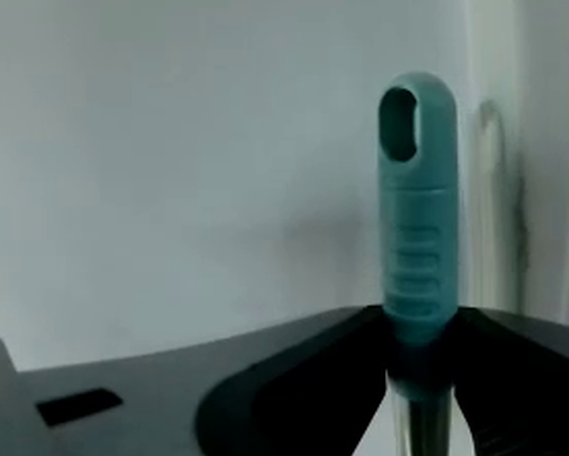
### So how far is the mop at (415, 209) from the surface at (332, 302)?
0.071 m

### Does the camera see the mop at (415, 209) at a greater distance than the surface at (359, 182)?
no

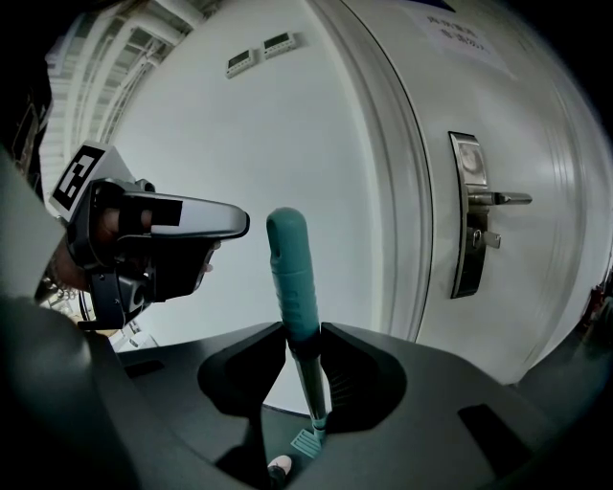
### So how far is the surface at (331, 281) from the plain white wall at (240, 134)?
0.383 m

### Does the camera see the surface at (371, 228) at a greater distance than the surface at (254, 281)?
no

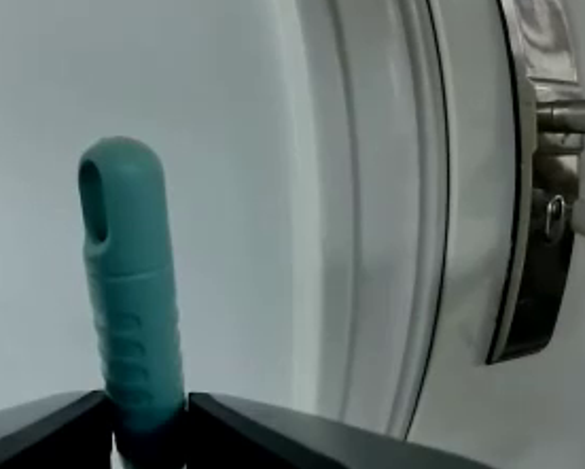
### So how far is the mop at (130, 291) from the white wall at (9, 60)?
0.248 m

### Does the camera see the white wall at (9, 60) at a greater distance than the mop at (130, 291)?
yes

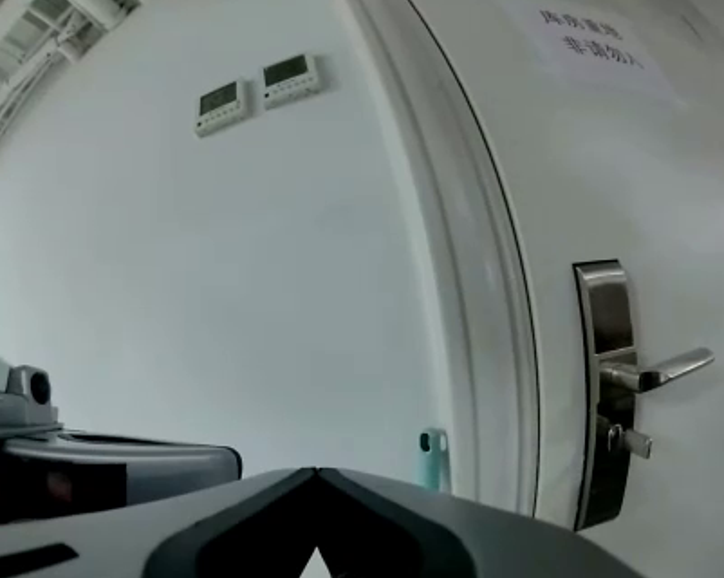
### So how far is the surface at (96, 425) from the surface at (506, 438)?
0.655 m

